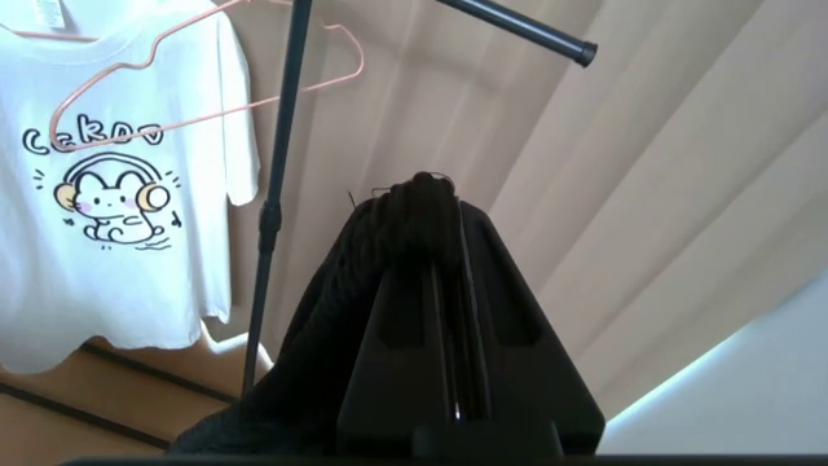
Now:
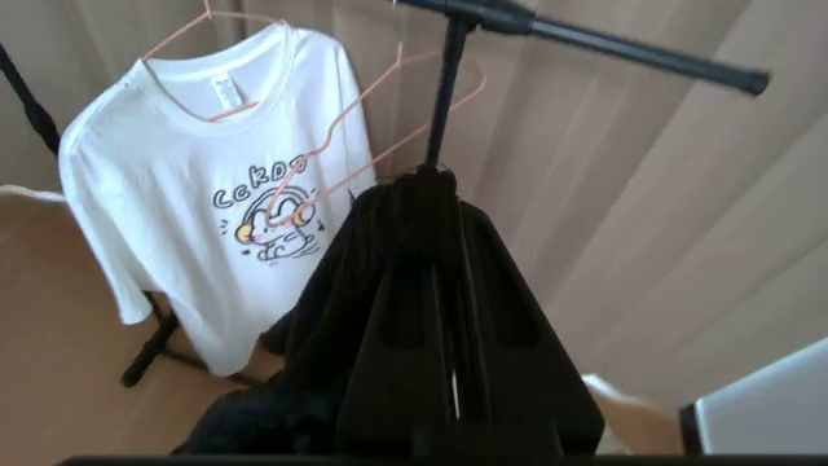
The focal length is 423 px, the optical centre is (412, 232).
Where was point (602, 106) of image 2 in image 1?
[479, 114]
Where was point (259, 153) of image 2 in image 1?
[95, 102]
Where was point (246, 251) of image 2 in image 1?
[69, 220]
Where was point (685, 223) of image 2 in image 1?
[559, 248]
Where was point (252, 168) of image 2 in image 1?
[83, 118]
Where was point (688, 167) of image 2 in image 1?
[560, 187]
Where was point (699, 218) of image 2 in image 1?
[572, 243]
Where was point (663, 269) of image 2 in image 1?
[542, 301]
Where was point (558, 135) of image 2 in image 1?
[439, 142]
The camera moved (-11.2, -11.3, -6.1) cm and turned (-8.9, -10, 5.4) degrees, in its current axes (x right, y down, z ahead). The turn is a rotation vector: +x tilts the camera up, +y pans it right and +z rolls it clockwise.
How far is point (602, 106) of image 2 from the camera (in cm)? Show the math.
Same point in image 1: (479, 114)
Lens distortion: small
Without the rotation = (479, 114) rotated by (8.9, 10, -5.4) degrees = (548, 22)
Shift in y = 22 - 106 = -84 px
Pixels from centre = 22 - 232 = -210 px
Depth = (focal length · move down - pixels from centre · move ahead) / shift = (423 · (-11.3) - (-210) · (-6.1)) / (-84) = (-4779.9 - 1281) / (-84) = -6060.9 / (-84) = 72.2 cm
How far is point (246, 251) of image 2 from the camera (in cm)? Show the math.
Same point in image 1: (69, 220)
Lens distortion: small
Without the rotation = (69, 220) rotated by (8.9, 10, -5.4) degrees = (172, 185)
Shift in x = 172 - 246 = -74 px
Pixels from centre = 172 - 412 = -240 px
Depth = (focal length · move right - pixels from centre · move ahead) / shift = (423 · (-11.2) - (-240) · (-6.1)) / (-74) = (-4737.6 - 1464) / (-74) = -6201.6 / (-74) = 83.8 cm
